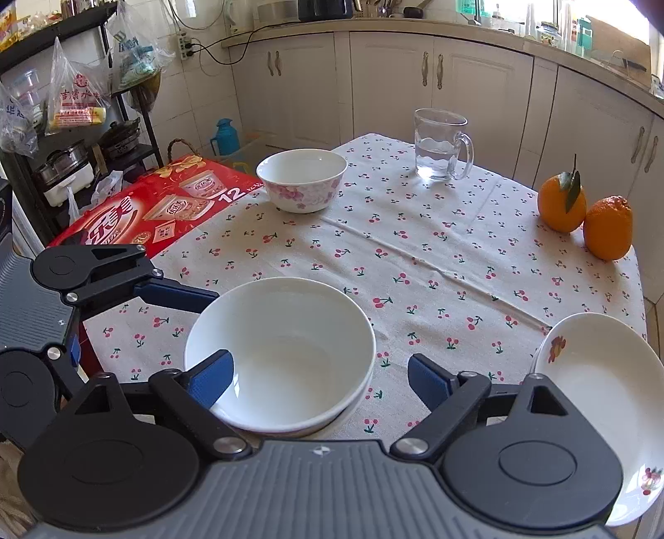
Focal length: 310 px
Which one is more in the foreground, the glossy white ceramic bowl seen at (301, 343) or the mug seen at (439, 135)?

glossy white ceramic bowl

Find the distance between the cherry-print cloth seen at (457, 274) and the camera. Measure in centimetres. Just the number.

29.6

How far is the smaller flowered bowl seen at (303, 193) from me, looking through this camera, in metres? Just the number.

0.336

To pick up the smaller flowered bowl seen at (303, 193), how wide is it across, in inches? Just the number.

3.5

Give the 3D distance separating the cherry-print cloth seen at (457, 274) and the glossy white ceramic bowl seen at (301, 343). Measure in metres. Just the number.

0.191

